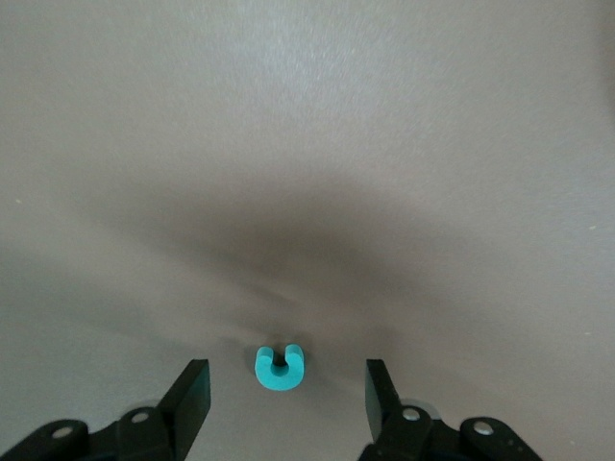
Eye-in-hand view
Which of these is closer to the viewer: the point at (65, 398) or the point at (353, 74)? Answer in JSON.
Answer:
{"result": "point at (353, 74)"}
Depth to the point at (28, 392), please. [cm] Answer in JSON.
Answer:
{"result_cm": 19.2}
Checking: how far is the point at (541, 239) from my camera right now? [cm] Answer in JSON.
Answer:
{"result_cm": 17.5}
